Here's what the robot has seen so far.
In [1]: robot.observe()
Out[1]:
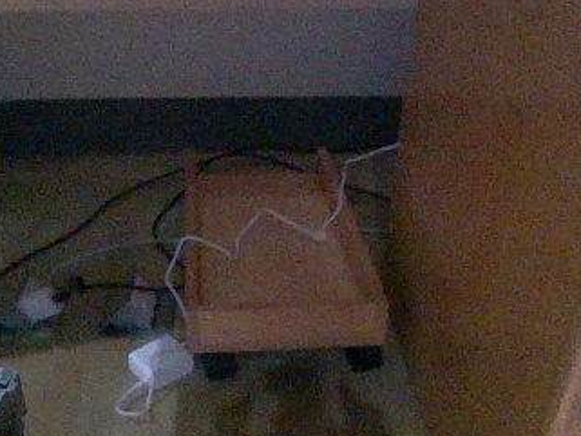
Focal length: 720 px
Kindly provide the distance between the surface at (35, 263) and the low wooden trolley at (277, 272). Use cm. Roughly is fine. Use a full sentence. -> The actual distance between the surface at (35, 263) and the low wooden trolley at (277, 272) is close to 39 centimetres.
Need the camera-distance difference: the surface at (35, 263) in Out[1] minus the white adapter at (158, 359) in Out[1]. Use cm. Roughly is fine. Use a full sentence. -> The depth gap between the white adapter at (158, 359) in Out[1] and the farther surface at (35, 263) in Out[1] is 20 centimetres.
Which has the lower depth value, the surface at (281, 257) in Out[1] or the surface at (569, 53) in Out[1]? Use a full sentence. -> Measured from the camera, the closer of the surface at (281, 257) in Out[1] and the surface at (569, 53) in Out[1] is the surface at (569, 53) in Out[1].
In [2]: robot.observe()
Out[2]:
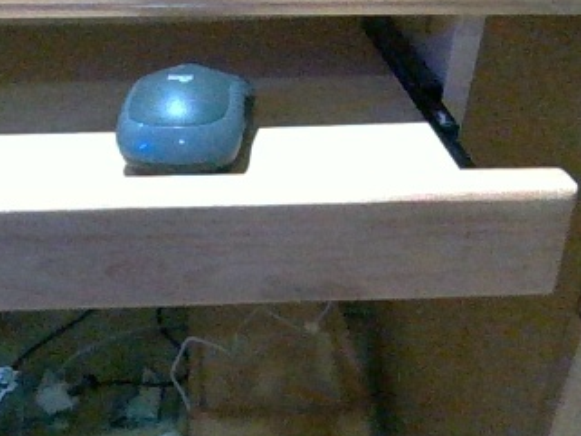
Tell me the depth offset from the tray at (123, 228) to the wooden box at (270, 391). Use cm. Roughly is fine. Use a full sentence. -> With the tray at (123, 228) set to zero depth, the wooden box at (270, 391) sits at 72 centimetres.
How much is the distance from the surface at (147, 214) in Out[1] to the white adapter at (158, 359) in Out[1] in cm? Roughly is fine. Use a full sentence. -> Going straight from the surface at (147, 214) in Out[1] to the white adapter at (158, 359) in Out[1] covers 38 centimetres.
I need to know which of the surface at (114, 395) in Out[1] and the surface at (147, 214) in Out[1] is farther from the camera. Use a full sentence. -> Comparing the surface at (114, 395) in Out[1] with the surface at (147, 214) in Out[1], the object at greater depth is the surface at (147, 214) in Out[1].
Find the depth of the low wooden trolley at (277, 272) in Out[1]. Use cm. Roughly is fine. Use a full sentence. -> The low wooden trolley at (277, 272) in Out[1] lies at roughly 95 centimetres from the camera.
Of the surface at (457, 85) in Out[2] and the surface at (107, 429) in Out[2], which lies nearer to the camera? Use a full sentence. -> Looking at the surface at (457, 85) in Out[2] and the surface at (107, 429) in Out[2], the camera sits closer to the surface at (457, 85) in Out[2].
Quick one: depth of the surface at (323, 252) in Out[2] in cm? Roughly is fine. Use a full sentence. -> The scene depth at the surface at (323, 252) in Out[2] is 26 centimetres.
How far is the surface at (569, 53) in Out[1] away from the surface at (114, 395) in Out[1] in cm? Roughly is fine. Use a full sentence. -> As the crow flies, the surface at (569, 53) in Out[1] to the surface at (114, 395) in Out[1] is 63 centimetres.
